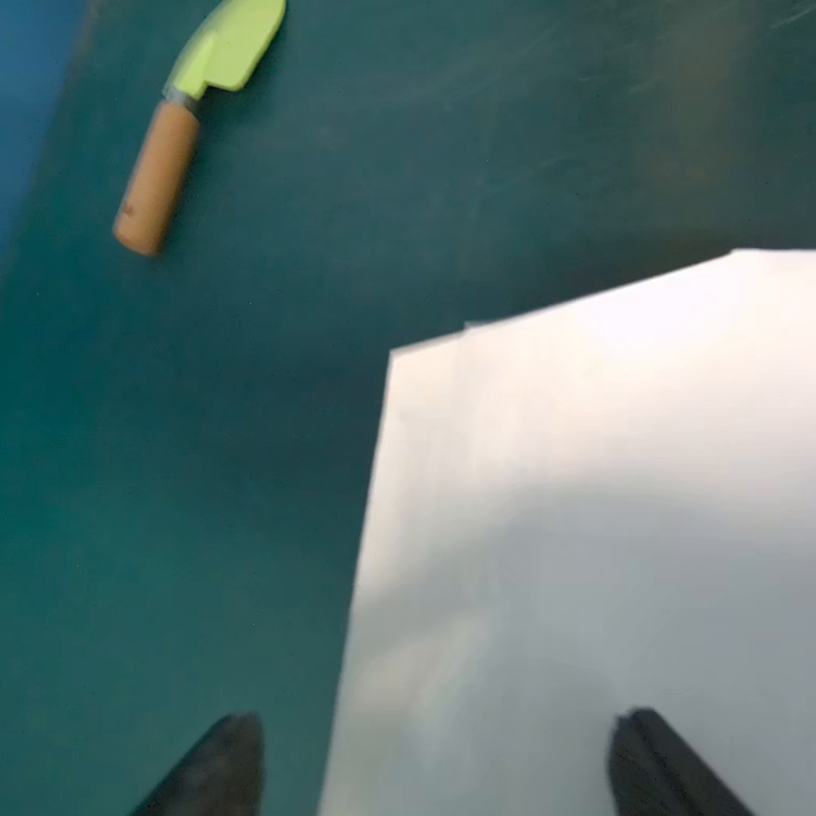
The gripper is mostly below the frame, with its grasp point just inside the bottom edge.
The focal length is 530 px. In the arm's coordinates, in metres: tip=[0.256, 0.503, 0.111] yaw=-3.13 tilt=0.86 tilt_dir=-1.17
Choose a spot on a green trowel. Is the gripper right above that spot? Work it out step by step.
Green trowel: pixel (164, 172)
Going straight down, the gripper lands at: (542, 705)
Offset right in the image ≈ -0.199 m
Offset up in the image ≈ 0.261 m
Image right, in the arm's axes = (cos(yaw), sin(yaw)) = (cos(-3.13), sin(-3.13)) = (-1.000, -0.012)
Image up, in the arm's axes = (-sin(yaw), cos(yaw)) = (0.012, -1.000)
Move = offset right · image right + offset up · image up = -0.199 · (-1.000, -0.012) + 0.261 · (0.012, -1.000) = (0.202, -0.259) m
Target = tip + move = (0.256, 0.503) + (0.202, -0.259) = (0.458, 0.244) m
Length of the move = √(0.202² + (-0.259)²) = 0.328 m
Lined up (within 0.02 m)? 0.328 ≥ 0.02, so no
